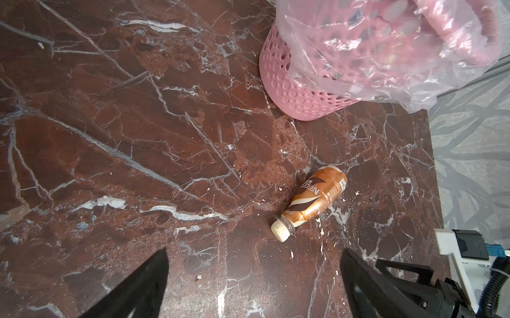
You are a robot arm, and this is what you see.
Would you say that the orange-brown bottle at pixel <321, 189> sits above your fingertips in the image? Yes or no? Yes.
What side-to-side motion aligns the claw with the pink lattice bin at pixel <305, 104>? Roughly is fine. 97 mm to the right, more or less.
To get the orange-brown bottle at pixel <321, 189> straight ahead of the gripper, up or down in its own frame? Move down.
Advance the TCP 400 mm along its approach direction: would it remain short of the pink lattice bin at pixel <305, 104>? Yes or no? No.
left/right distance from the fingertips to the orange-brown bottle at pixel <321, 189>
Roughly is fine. 122 mm to the right, roughly.
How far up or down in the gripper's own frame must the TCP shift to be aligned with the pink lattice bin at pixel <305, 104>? You'd move 24 mm up.
